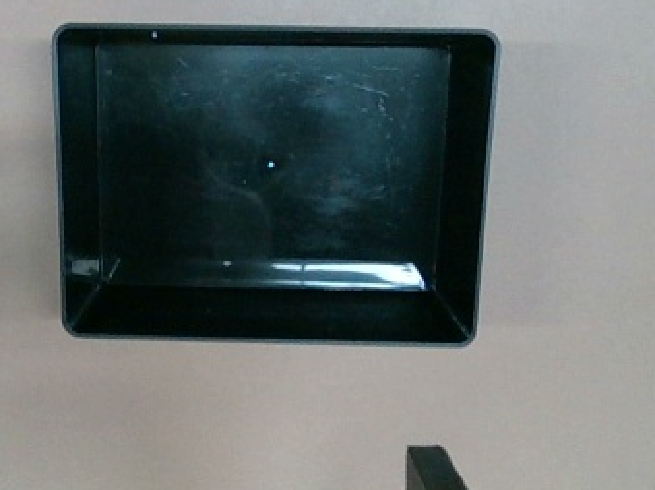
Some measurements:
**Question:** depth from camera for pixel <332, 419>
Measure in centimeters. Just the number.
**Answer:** 72.3

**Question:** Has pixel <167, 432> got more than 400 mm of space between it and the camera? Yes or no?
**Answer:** Yes.

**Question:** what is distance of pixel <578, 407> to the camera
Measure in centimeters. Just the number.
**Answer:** 73.5

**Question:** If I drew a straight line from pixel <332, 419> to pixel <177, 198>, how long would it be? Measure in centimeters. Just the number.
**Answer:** 25.4

